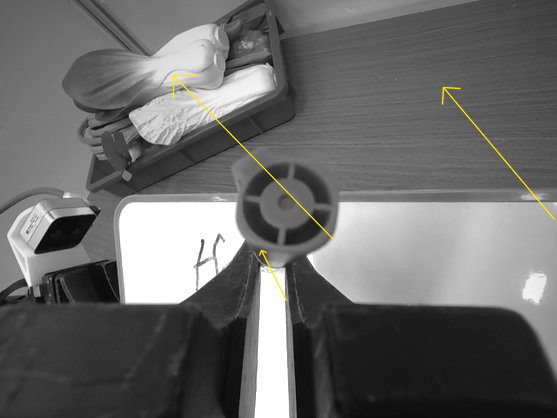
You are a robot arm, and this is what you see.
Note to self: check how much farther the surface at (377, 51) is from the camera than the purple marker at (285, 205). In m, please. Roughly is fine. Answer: 0.39 m
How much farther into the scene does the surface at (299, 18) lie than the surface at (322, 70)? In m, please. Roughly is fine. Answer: 0.08 m
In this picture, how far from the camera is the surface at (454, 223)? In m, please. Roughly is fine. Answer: 0.15 m
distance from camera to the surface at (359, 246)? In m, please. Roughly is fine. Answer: 0.17 m
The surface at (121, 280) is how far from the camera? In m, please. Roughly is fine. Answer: 0.27 m
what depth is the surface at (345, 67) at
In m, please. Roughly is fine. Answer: 0.47 m
